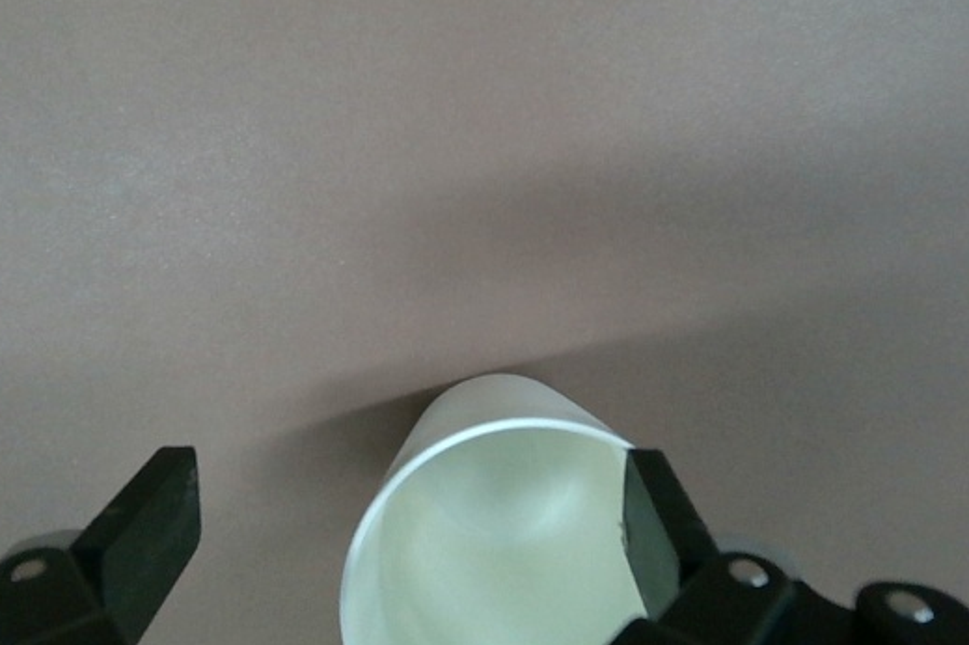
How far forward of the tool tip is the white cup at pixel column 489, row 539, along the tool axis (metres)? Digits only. 0.056
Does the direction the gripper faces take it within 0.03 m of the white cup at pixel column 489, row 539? Nope.
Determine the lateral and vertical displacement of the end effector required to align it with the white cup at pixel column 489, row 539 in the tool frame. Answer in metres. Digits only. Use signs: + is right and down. [0.021, 0.043]
